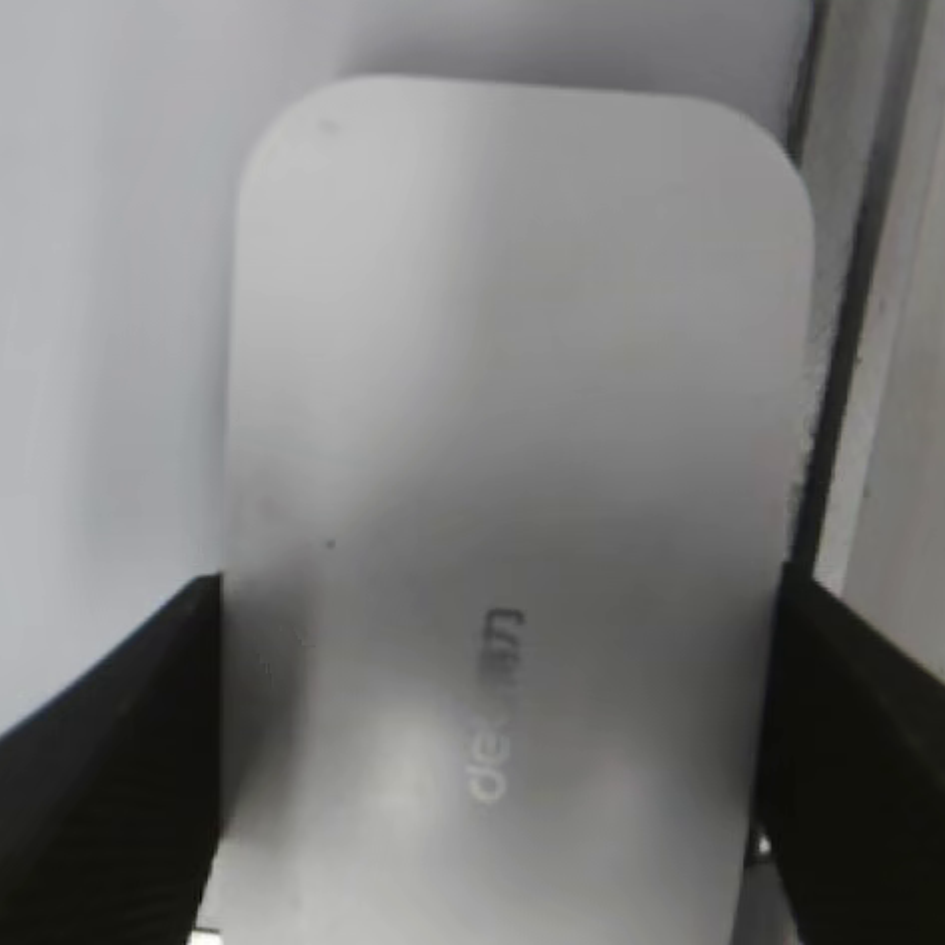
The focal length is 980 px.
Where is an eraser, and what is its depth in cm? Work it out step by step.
Pixel: (516, 386)
Edge pixels: (229, 506), (786, 531)
Size in pixels = sqrt((786 - 229)^2 + (531 - 506)^2) = 558 px
Actual size ≈ 6.0 cm
Depth = focal length * actual size / size in pixels = 980 * 6.0 / 558 = 10.5 cm
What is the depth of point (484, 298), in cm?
10.2
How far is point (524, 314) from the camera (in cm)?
10.2
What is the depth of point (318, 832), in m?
0.107
